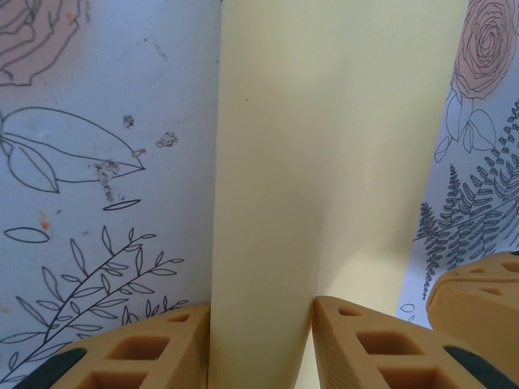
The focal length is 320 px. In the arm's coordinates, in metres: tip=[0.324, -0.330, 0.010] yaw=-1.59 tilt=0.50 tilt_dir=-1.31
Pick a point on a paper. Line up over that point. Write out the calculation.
Paper: at (268, 162)
Where the gripper would land: (262, 313)
Offset right in the picture ≈ 0.001 m
Offset up in the picture ≈ 0.046 m
Picture right, in the arm's axes = (cos(yaw), sin(yaw)) = (cos(-1.59), sin(-1.59)) = (-0.019, -1.000)
Picture up, in the arm's axes = (-sin(yaw), cos(yaw)) = (1.000, -0.019)
Move = offset right × picture right + offset up × picture up = 0.001 × (-0.019, -1.000) + 0.046 × (1.000, -0.019) = (0.046, -0.002) m
New position = tip + move = (0.324, -0.330) + (0.046, -0.002) = (0.370, -0.332) m
Distance to move = √(0.046² + (-0.002)²) = 0.046 m
Already lined up (within 0.02 m)? 0.046 ≥ 0.02, so no
